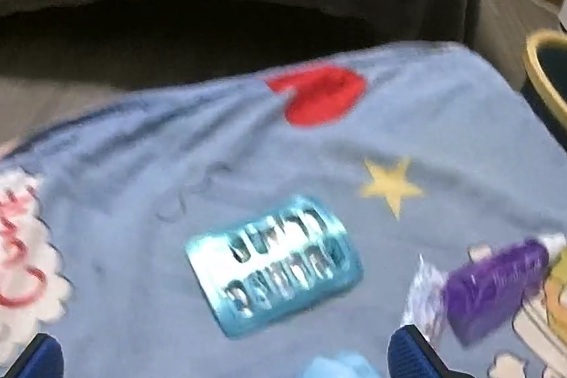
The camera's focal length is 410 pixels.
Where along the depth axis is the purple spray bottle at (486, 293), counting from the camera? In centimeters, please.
Estimated at 20.7 centimeters.
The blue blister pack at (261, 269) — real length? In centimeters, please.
It's about 9.9 centimeters long.
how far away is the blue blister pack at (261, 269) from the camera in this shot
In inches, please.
The depth is 9.7 inches.
